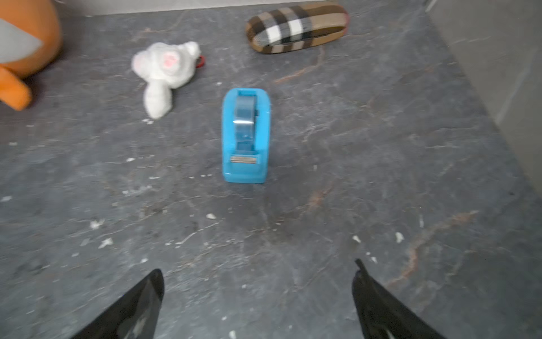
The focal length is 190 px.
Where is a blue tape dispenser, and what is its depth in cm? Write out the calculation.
Pixel: (245, 138)
Edges: (221, 135), (269, 136)
Size in pixels = √((269 - 221)² + (136 - 135)²) = 48 px
Actual size ≈ 5.3 cm
Distance from the camera = focal length × actual size / size in pixels = 190 × 5.3 / 48 = 21.0 cm
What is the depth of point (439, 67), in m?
0.299
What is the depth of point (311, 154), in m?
0.239
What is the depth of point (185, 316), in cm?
17.8
